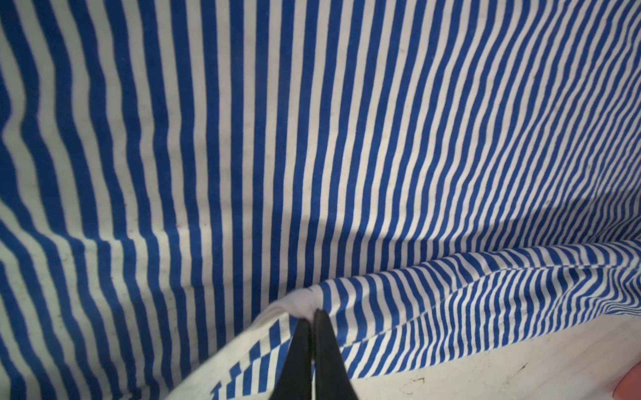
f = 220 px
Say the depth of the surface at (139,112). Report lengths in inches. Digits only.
3.6
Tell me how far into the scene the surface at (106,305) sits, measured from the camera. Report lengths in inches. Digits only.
4.5
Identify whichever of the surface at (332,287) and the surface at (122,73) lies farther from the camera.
surface at (332,287)
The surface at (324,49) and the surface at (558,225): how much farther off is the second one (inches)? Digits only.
3.1
